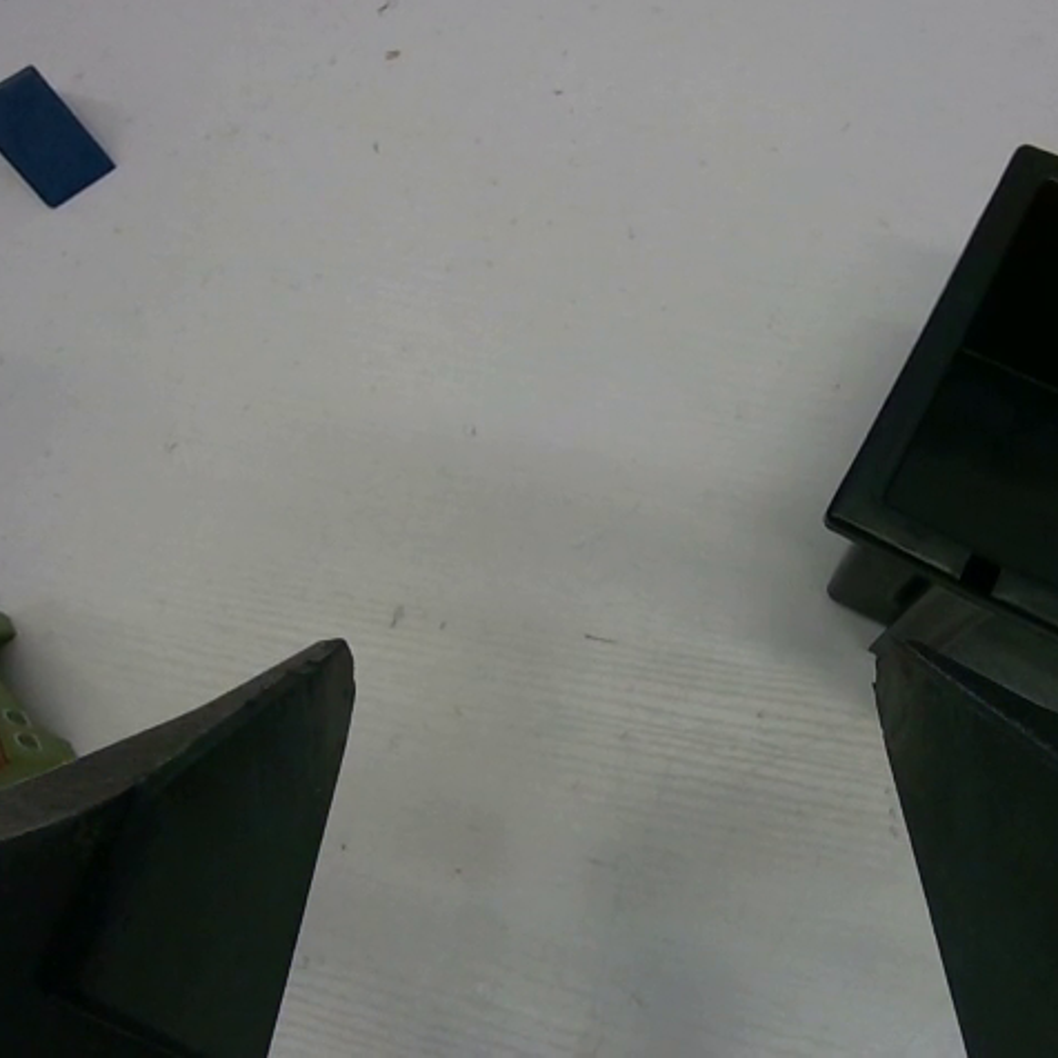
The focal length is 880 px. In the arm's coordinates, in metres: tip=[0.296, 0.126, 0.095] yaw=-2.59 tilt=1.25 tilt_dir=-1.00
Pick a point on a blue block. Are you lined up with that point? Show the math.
Blue block: at (18, 114)
Spot straight below the gripper: (642, 735)
Error right in the image ≈ -0.228 m
Error up in the image ≈ 0.221 m
Image right, in the arm's axes = (cos(yaw), sin(yaw)) = (cos(-2.59), sin(-2.59)) = (-0.852, -0.524)
Image up, in the arm's axes = (-sin(yaw), cos(yaw)) = (0.524, -0.852)
Move = error right × image right + error up × image up = -0.228 × (-0.852, -0.524) + 0.221 × (0.524, -0.852) = (0.310, -0.069) m
Goal = tip + move = (0.296, 0.126) + (0.310, -0.069) = (0.606, 0.057) m
Distance to move = √(0.310² + (-0.069)²) = 0.318 m
Lined up (within 0.02 m)? 0.318 ≥ 0.02, so no
